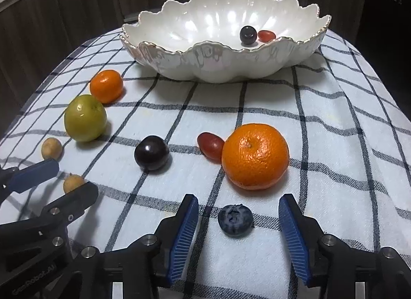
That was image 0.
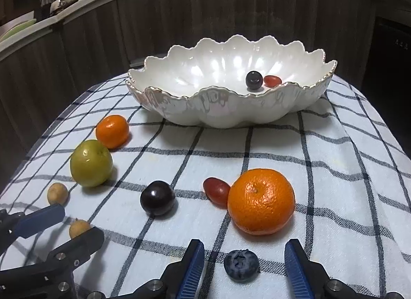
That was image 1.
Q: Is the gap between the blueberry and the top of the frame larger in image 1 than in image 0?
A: Yes
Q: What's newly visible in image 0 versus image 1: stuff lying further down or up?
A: Down
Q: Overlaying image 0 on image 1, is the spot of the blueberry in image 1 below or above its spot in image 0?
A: Below
